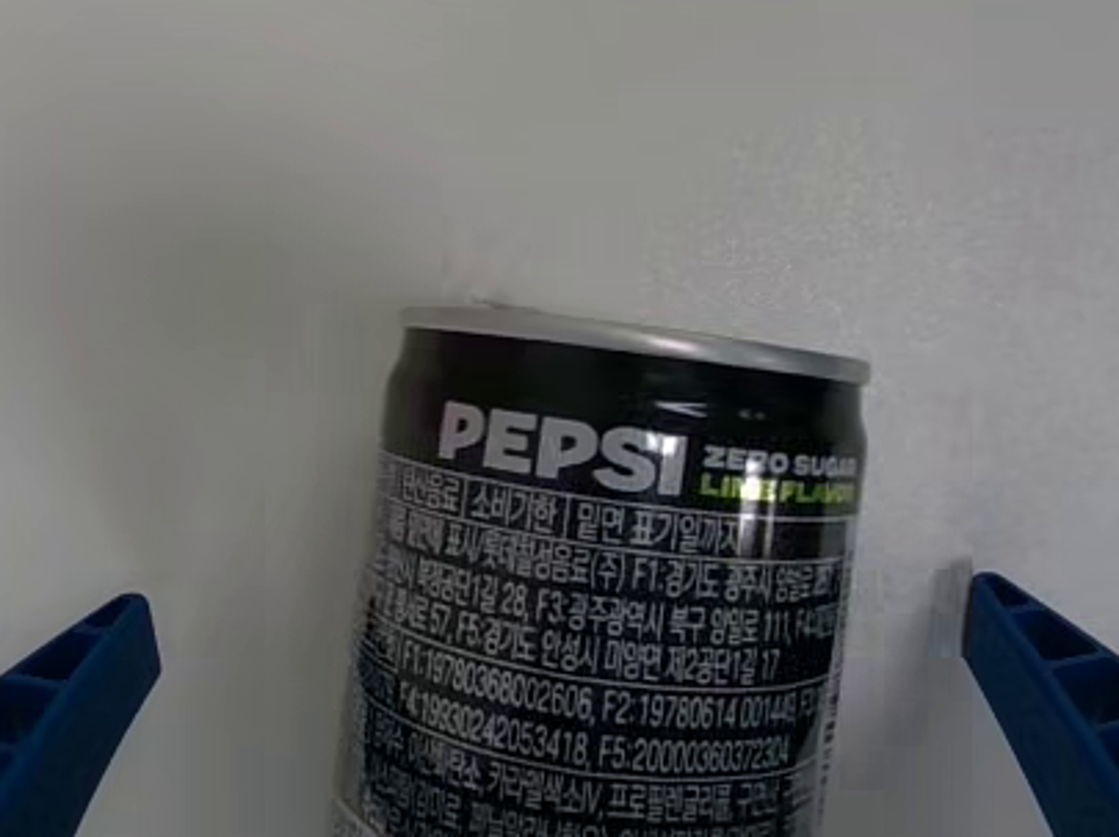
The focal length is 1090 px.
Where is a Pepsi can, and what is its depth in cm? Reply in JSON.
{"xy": [592, 772], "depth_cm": 9.7}
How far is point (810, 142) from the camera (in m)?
0.143
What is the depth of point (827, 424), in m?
0.106
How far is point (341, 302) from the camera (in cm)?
14.7
